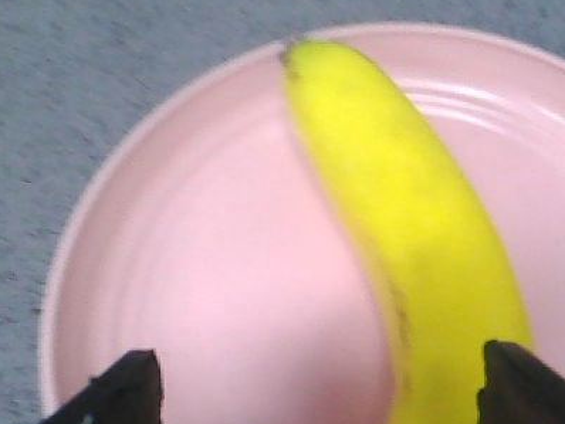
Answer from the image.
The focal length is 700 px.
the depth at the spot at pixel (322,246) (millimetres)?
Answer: Roughly 237 millimetres.
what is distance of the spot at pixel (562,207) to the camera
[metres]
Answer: I'd estimate 0.226 metres.
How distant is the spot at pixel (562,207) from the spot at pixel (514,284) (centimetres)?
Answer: It's about 5.8 centimetres.
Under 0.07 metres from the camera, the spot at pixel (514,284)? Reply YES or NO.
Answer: NO
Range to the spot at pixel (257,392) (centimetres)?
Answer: Maybe 21.4 centimetres.
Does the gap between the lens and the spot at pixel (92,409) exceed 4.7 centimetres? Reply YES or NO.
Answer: YES
